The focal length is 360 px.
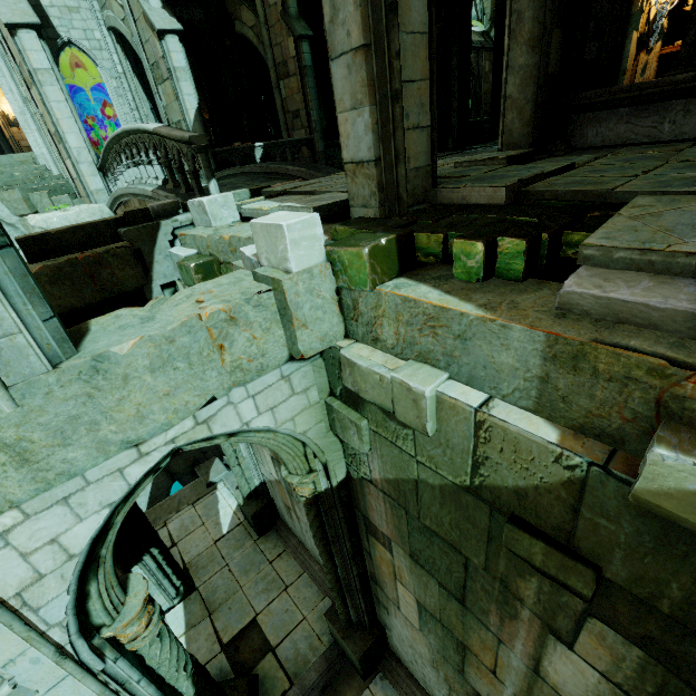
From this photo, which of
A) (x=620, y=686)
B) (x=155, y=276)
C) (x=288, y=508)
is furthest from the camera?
(x=288, y=508)

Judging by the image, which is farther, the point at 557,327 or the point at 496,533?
the point at 496,533

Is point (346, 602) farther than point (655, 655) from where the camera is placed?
Yes

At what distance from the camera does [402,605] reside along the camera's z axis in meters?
5.28

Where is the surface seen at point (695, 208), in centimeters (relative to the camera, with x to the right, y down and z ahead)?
(212, -85, 217)

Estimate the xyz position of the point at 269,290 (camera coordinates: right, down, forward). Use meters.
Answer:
(-0.67, -0.49, 3.06)

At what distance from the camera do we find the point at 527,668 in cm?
336

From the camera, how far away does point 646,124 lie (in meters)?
4.86

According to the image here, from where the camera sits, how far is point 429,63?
351 cm

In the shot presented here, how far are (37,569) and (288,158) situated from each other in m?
20.7

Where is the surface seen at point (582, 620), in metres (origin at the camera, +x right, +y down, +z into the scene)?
(1.67, 1.94, 2.50)

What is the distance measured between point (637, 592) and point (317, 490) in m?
3.36

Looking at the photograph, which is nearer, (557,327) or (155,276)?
(557,327)

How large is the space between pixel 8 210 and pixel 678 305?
19061 mm

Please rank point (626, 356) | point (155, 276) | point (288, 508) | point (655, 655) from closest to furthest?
point (626, 356), point (655, 655), point (155, 276), point (288, 508)

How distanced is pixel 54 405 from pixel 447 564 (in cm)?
372

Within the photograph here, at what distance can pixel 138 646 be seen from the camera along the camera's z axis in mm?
3550

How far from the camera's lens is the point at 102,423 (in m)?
2.49

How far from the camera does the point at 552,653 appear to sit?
294cm

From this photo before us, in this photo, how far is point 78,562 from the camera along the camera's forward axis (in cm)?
277

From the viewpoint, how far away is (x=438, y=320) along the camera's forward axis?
254 centimetres

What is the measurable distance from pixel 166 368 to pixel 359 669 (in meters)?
7.02

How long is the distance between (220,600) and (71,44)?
72.9 feet
